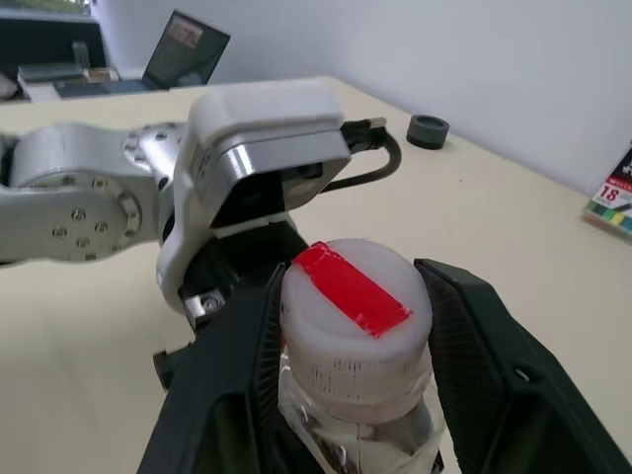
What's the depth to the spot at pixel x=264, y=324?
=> Looks like 71 mm.
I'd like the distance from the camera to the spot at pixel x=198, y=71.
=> Close to 998 mm.
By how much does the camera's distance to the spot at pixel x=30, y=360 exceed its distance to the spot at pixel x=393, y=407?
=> 153 mm more distance.
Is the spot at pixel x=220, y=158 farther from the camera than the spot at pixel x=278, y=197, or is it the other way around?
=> The spot at pixel x=278, y=197 sits farther back.
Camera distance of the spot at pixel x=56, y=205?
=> Its depth is about 171 mm.
